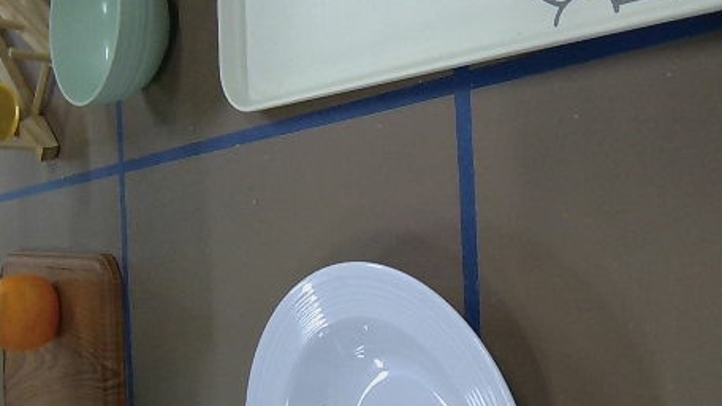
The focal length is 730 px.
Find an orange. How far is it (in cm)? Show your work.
Location: (24, 308)
Edges: (22, 275), (22, 349)
Apparent size = 349 − 275 = 74 px
Physical size ≈ 7.2 cm
Depth = focal length × physical size ÷ apparent size = 730 × 7.2 ÷ 74 = 71.0 cm
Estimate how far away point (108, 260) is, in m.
0.658
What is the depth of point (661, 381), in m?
0.300
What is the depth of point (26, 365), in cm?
79.6
